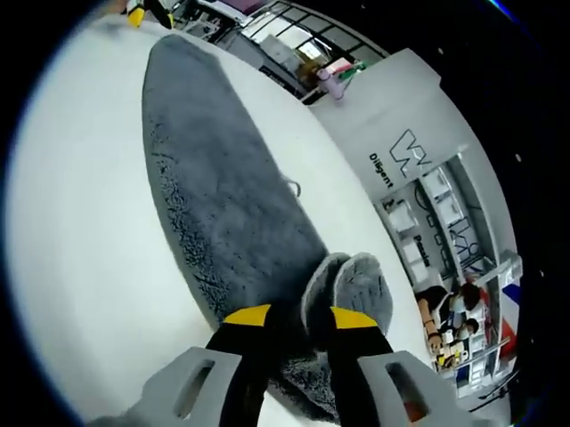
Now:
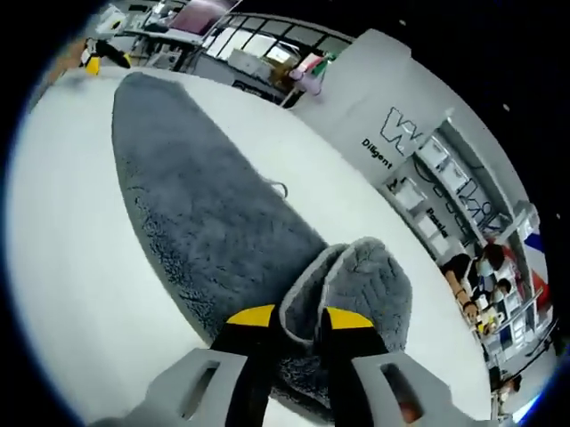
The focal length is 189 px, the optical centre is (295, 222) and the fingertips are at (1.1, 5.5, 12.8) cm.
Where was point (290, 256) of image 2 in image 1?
[297, 256]
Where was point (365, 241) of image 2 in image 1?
[364, 256]
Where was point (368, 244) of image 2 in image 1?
[366, 259]
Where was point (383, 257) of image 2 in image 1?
[376, 274]
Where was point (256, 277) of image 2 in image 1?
[266, 271]
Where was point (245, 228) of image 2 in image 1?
[261, 221]
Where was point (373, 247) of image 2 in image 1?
[370, 263]
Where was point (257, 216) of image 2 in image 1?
[273, 211]
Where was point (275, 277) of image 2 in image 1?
[282, 273]
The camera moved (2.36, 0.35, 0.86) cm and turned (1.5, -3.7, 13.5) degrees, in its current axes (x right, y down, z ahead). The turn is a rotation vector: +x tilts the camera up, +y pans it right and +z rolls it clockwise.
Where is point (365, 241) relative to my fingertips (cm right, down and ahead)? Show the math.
Same point in image 1: (364, 256)
Lens distortion: small
Without the rotation = (364, 256) rotated by (-1.5, 3.7, -13.5) degrees = (385, 243)
Disparity in x = 385 - 365 = 20 px
Pixels from centre = 385 - 295 = 90 px
Depth = (focal length × move right - pixels from centre × move ahead) / disparity = (189 × 2.36 - 90 × 0.86) / 20 = (446.04 - 77.4) / 20 = 368.64 / 20 = 18.4 cm
Right of the camera ≈ 7.2 cm
Down from the camera ≈ 2.0 cm
Offset = (right, down, depth) - fingertips = (7.2, 2.0, 18.4) - (1.1, 5.5, 12.8) = (6.1, -3.5, 5.6) cm
Between the fingers? no
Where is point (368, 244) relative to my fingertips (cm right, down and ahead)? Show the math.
Same point in image 1: (366, 259)
Lens distortion: too large to triangulate
Depth by eye ≈ 17.8 cm
Right of the camera ≈ 7.2 cm
Down from the camera ≈ 2.2 cm
Offset = (right, down, depth) - fingertips = (7.2, 2.2, 17.8) - (1.1, 5.5, 12.8) = (6.1, -3.3, 5.0) cm
Between the fingers? no
